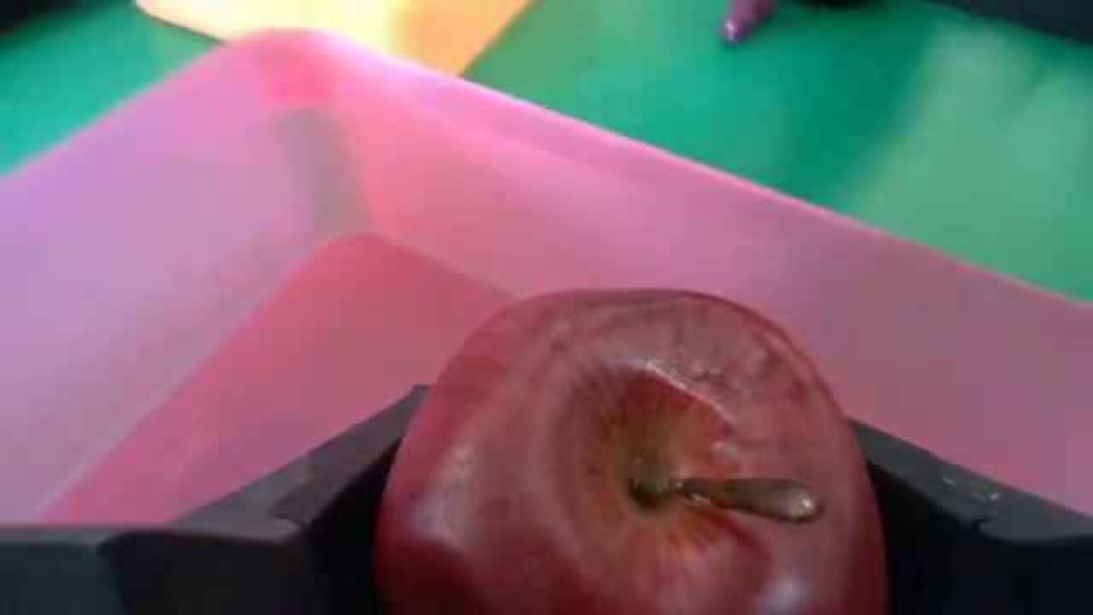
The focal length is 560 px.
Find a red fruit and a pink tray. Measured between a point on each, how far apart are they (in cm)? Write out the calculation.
Red fruit: at (612, 393), depth ~ 7.1 cm
Pink tray: at (267, 240), depth ~ 16.8 cm
Gap across the image ~ 10.0 cm
Depth gap = 16.8 - 7.1 = 9.7 cm
Distance = sqrt(gap across the image**2 + depth gap**2) = sqrt(10.0**2 + 9.7**2) = 13.9 cm
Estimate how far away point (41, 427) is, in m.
0.13
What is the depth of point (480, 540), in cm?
6.0
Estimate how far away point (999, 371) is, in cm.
12.6
